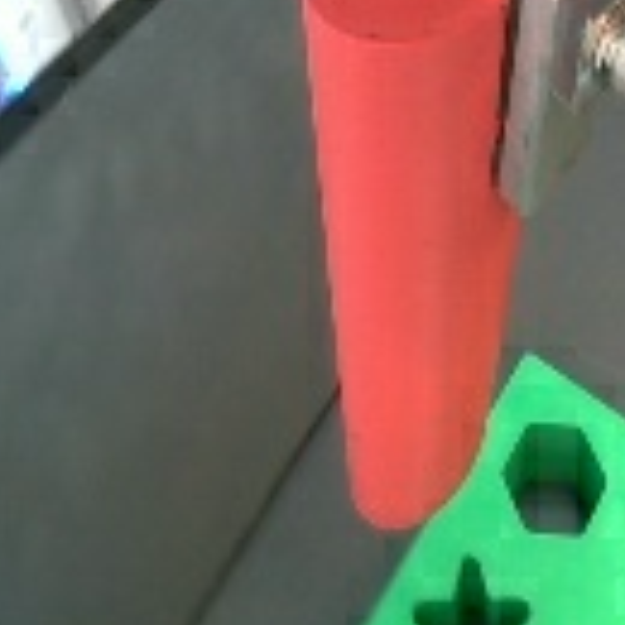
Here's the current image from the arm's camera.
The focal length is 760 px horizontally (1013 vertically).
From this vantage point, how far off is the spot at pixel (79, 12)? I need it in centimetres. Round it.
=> Roughly 58 cm
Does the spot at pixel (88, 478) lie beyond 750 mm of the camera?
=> No
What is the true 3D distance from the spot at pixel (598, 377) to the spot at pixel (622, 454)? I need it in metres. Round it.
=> Roughly 0.09 m
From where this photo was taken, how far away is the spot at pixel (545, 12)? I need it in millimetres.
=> Roughly 101 mm
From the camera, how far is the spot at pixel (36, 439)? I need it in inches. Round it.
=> Roughly 16 in
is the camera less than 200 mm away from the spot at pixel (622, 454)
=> No
